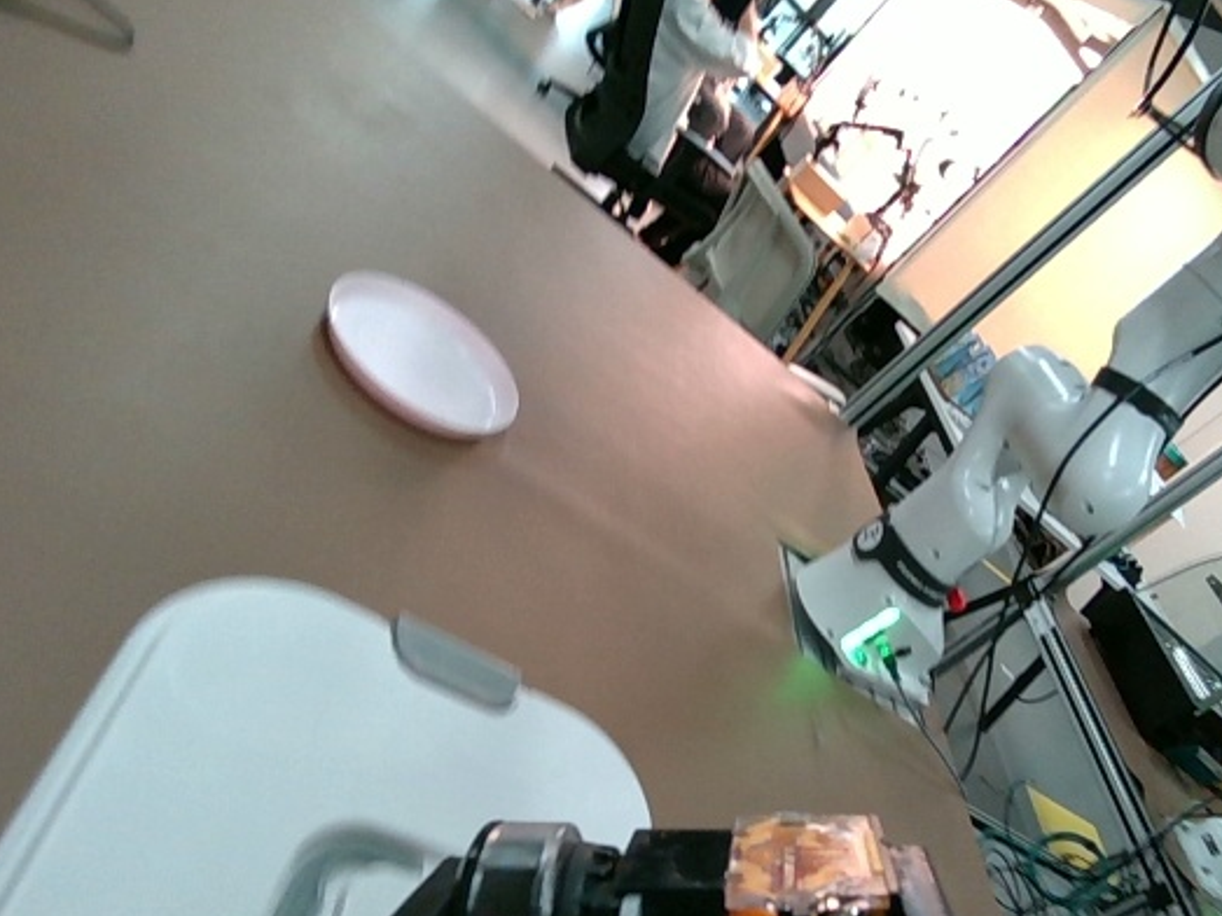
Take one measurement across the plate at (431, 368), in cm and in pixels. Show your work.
True size: about 18.8 cm
Opposite edges: (329, 290), (507, 423)
Size in pixels = sqrt((507 - 329)^2 + (423 - 290)^2) = 222 px
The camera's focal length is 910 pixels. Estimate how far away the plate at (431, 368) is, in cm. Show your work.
Distance = focal length * true size / size in pixels = 910 * 18.8 / 222 = 77.1 cm
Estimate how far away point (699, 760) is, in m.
0.761
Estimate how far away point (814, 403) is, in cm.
168.2
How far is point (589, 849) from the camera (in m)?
0.146
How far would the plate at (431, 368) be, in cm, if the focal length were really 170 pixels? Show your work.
Distance = focal length * true size / size in pixels = 170 * 18.8 / 222 = 14.4 cm
